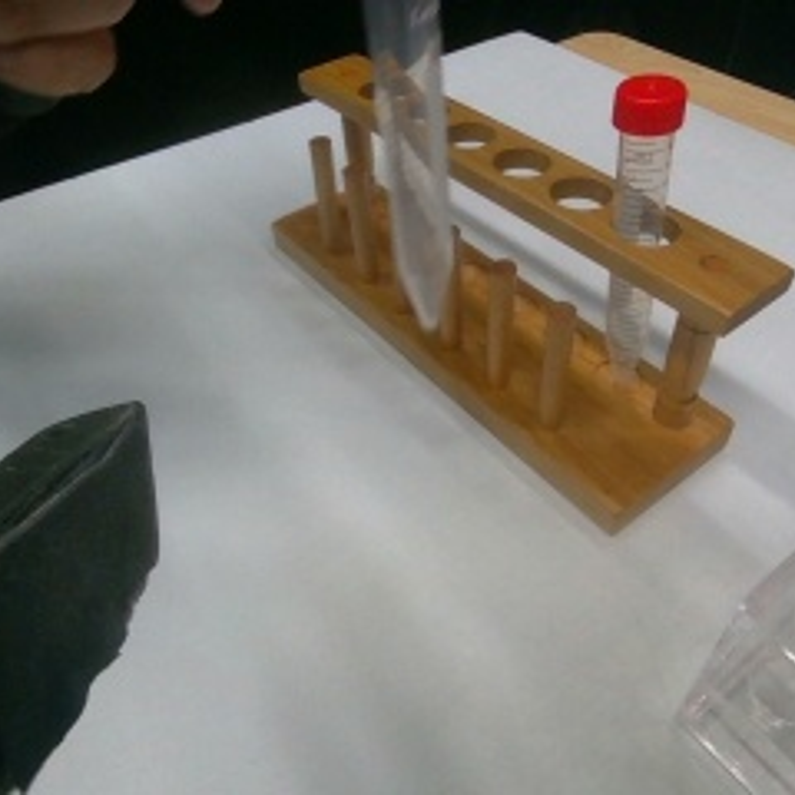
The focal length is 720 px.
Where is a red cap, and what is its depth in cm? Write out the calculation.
Pixel: (650, 94)
Edges: (617, 104), (684, 104)
Size in the image = 684 - 617 = 67 px
Actual size ≈ 1.9 cm
Depth = focal length * actual size / size in the image = 720 * 1.9 / 67 = 20.4 cm
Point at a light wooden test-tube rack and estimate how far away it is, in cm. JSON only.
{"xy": [614, 438], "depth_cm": 27.1}
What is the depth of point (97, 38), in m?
0.200
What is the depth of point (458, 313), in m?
0.295
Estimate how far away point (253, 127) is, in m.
0.502
